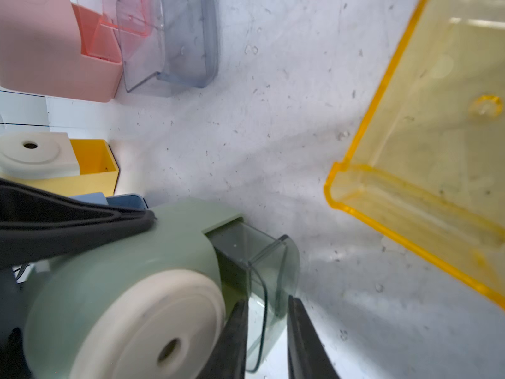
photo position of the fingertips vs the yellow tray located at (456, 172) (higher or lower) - lower
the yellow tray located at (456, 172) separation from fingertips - 3 inches
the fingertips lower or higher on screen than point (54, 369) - higher
